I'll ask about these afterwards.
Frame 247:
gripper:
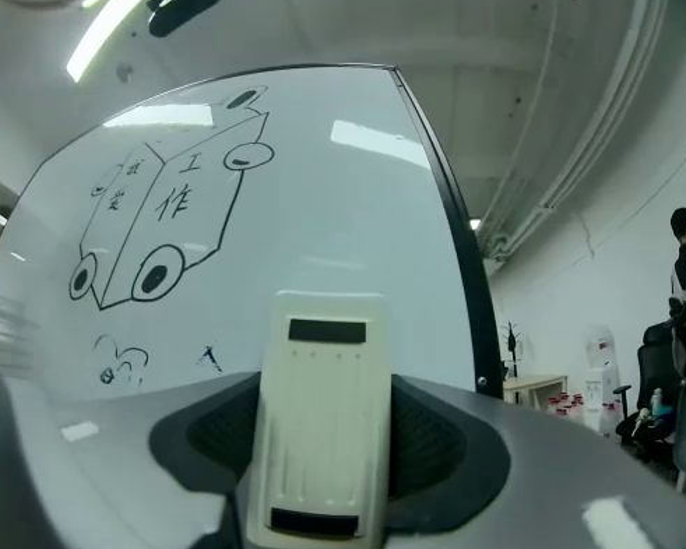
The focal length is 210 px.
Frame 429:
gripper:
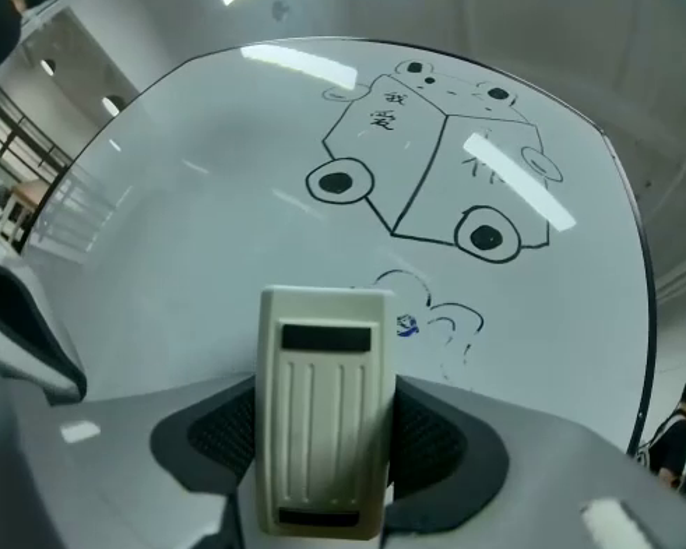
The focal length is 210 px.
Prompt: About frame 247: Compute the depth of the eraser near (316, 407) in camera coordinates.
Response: about 7.1 cm

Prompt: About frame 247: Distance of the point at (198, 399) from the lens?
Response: about 5.3 cm

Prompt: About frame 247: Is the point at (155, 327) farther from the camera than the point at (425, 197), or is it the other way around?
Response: the point at (425, 197)

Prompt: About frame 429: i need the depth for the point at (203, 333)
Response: about 11.7 cm

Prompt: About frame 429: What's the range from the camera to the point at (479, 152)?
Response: about 16.1 cm

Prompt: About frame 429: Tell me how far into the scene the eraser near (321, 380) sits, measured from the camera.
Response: about 6.8 cm

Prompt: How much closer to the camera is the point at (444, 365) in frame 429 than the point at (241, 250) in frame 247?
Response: 2.9 cm

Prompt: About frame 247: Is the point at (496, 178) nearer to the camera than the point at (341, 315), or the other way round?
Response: the point at (341, 315)

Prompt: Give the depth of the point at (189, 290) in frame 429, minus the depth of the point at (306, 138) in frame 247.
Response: -5.7 cm

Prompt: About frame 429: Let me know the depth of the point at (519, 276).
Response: about 12.0 cm

